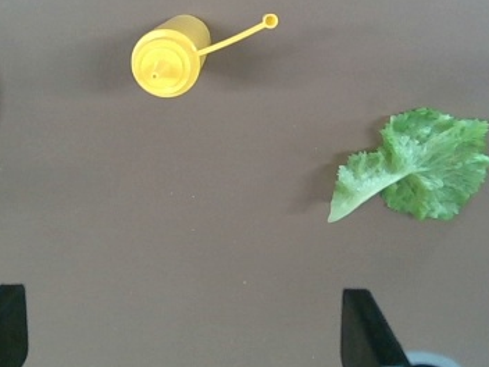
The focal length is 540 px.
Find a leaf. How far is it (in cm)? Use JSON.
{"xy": [429, 164], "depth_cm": 50.8}
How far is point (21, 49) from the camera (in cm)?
50.7
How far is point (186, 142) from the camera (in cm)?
52.7
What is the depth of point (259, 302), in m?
0.569
